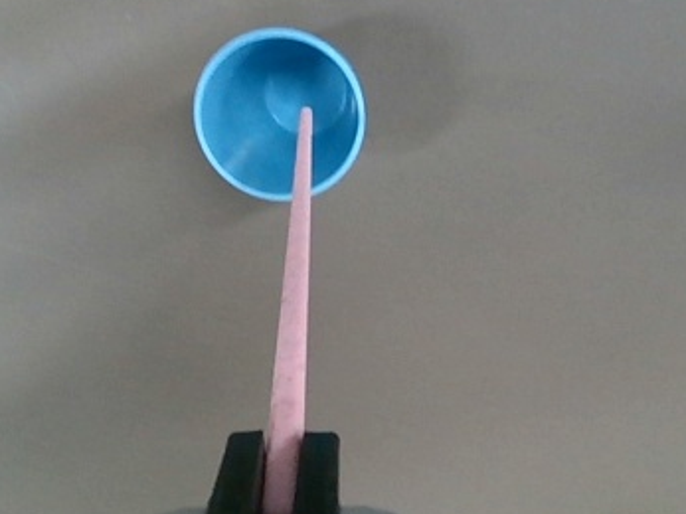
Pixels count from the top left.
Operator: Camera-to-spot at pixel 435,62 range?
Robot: 43.5 cm
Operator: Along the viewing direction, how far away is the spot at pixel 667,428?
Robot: 49.7 cm
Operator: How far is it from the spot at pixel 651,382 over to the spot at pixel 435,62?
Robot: 24.2 cm
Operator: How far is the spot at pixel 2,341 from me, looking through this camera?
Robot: 51.3 cm
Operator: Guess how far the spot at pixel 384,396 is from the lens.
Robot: 50.5 cm
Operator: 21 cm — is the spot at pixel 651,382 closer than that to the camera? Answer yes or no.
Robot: no
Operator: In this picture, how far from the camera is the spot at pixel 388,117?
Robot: 44.7 cm
